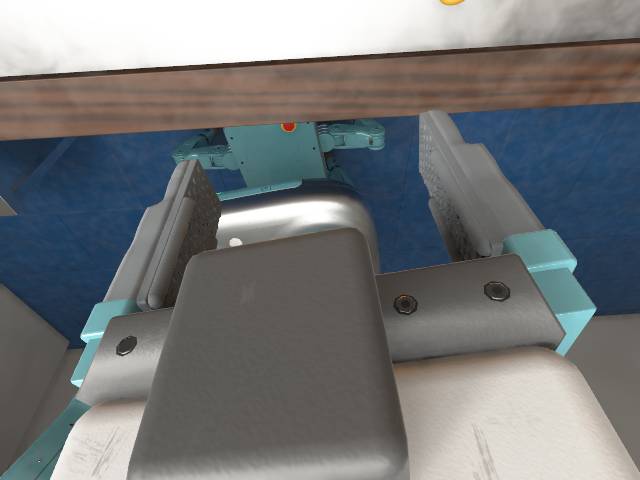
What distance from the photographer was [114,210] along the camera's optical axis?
158.2 centimetres

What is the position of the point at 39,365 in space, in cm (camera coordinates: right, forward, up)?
(-174.2, 213.2, -77.9)

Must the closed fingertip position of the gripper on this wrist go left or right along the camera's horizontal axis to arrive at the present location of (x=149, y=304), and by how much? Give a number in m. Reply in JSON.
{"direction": "left", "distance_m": 0.045}

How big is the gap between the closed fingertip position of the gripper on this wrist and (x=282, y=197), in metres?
0.470

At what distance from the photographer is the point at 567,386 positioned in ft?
0.175

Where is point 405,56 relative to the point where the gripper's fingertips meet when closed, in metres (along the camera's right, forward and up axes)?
(0.112, 0.281, 0.198)

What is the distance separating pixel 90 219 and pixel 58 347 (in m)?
1.253

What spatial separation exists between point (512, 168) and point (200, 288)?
1.732m

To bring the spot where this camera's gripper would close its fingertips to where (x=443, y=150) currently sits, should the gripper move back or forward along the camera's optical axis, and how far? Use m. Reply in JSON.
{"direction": "back", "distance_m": 0.036}

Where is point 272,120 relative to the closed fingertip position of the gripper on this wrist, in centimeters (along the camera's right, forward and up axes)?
(-6.4, 33.2, 13.5)

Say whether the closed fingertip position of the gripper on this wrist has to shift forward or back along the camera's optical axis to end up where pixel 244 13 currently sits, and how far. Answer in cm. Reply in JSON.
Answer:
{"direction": "forward", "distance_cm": 25.5}

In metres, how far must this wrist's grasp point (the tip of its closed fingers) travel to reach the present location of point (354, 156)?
1.327

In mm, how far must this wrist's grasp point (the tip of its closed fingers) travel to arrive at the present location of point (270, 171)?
1033

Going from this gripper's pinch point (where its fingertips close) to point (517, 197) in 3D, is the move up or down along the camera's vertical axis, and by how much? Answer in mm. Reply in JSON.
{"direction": "down", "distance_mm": 23}

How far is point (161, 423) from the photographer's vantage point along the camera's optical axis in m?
0.040

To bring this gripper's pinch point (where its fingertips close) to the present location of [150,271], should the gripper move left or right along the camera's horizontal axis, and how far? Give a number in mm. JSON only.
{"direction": "left", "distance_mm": 48}

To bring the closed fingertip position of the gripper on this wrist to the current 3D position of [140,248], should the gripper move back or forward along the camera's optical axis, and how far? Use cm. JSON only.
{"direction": "back", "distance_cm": 4.1}

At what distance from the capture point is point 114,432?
0.203ft

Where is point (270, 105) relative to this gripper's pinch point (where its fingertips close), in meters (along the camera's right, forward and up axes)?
(-0.064, 0.316, 0.150)

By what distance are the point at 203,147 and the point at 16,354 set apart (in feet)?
6.099
